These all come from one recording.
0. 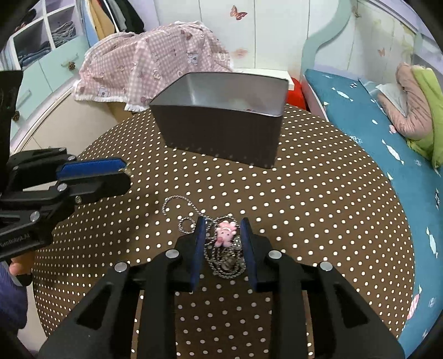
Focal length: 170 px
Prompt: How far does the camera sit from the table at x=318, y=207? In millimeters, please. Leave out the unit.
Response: 149

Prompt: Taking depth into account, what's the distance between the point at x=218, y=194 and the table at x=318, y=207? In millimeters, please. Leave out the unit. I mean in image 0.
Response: 103

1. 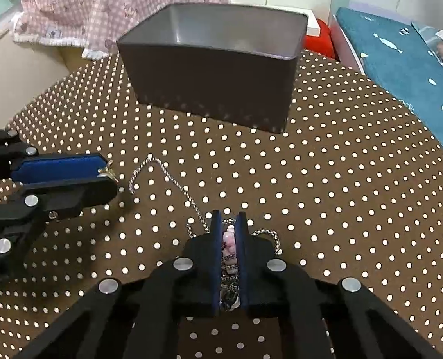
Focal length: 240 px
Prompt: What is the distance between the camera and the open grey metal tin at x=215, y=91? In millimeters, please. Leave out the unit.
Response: 171

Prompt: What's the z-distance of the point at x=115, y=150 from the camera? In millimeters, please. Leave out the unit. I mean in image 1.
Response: 188

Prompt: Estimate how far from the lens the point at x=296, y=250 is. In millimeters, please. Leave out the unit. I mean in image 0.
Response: 129

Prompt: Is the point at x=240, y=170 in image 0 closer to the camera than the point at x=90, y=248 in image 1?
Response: nope

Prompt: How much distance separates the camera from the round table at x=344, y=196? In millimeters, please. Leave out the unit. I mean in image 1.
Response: 153

